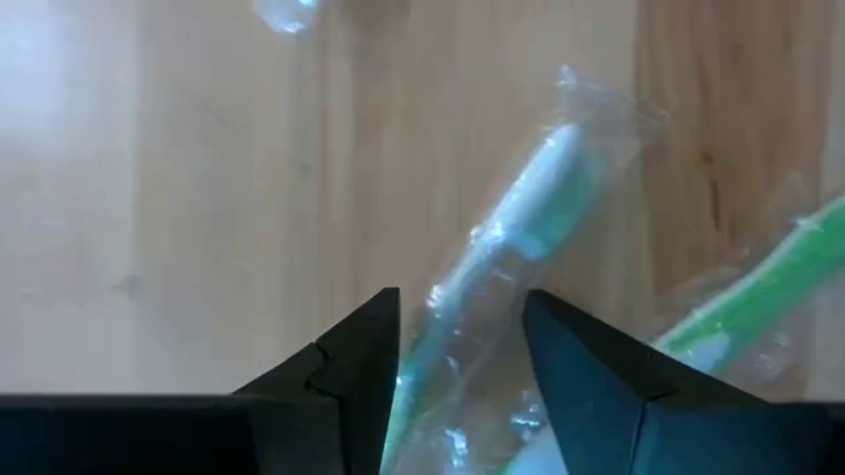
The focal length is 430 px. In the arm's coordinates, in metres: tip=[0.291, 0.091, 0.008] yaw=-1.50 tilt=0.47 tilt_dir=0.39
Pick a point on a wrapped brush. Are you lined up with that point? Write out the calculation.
Wrapped brush: pixel (508, 269)
Where the gripper would land: (464, 315)
Offset right in the picture ≈ 0.012 m
Offset up in the picture ≈ 0.012 m
Picture right, in the arm's axes = (cos(yaw), sin(yaw)) = (cos(-1.50), sin(-1.50)) = (0.071, -0.997)
Picture up, in the arm's axes = (-sin(yaw), cos(yaw)) = (0.997, 0.071)
Move = offset right * picture right + offset up * picture up = 0.012 * (0.071, -0.997) + 0.012 * (0.997, 0.071) = (0.013, -0.011) m
Goal = tip + move = (0.291, 0.091) + (0.013, -0.011) = (0.304, 0.080) m
Length of the move = sqrt(0.013^2 + (-0.011)^2) = 0.017 m
Lined up (within 0.02 m)? 0.017 < 0.02, so yes
